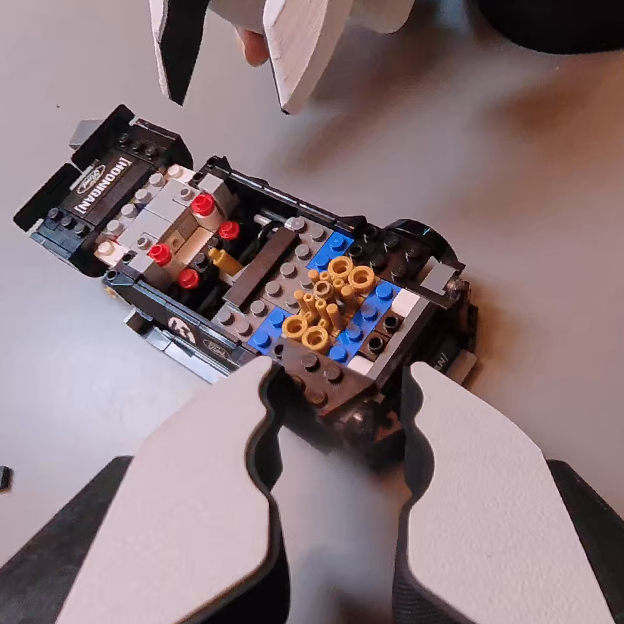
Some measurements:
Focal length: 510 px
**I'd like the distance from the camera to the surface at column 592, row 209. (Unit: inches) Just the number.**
7.2

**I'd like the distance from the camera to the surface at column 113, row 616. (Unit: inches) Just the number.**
2.4

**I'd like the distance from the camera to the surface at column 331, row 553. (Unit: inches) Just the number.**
5.6

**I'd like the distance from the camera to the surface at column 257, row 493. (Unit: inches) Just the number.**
3.2

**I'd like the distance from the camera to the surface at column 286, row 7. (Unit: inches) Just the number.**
6.4

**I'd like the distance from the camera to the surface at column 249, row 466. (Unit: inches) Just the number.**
3.4

